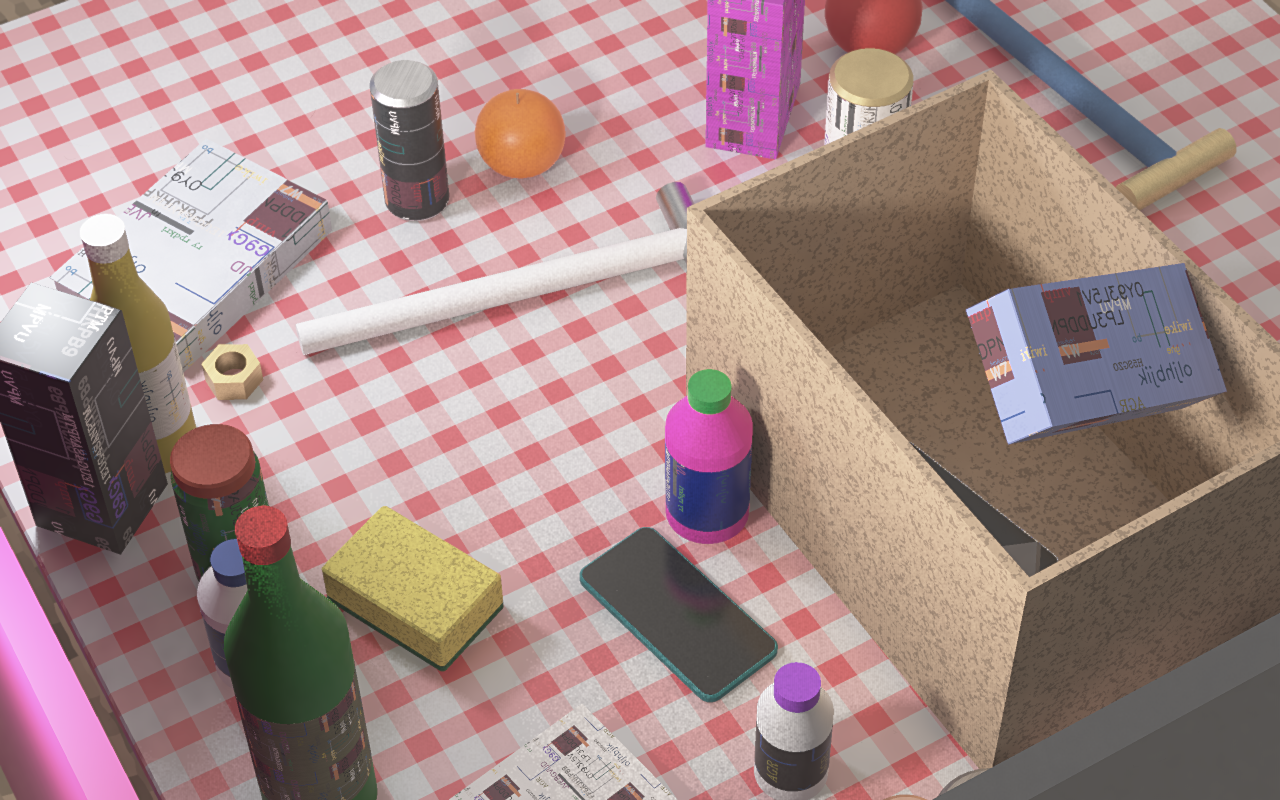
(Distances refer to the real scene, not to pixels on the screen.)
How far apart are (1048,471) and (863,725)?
0.263m

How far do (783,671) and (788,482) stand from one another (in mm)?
198

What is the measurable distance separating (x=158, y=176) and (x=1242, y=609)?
93.8 centimetres

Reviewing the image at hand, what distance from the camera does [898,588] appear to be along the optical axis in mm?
1597

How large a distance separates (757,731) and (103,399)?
499mm

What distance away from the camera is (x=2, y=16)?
310.6 centimetres

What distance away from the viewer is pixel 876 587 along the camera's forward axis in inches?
64.13

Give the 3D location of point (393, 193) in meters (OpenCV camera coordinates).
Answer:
(-0.198, -0.166, 1.916)

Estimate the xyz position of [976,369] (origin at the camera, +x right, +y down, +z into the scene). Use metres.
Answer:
(0.258, -0.023, 1.827)

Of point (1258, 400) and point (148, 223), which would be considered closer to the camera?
point (1258, 400)

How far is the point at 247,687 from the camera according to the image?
1.439m

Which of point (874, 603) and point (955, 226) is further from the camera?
point (955, 226)

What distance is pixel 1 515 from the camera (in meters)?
2.585

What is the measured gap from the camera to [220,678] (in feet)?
5.441

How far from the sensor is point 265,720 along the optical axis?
146.0cm

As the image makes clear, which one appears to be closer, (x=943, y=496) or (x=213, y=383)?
(x=943, y=496)

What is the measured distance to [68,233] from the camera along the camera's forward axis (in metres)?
1.934

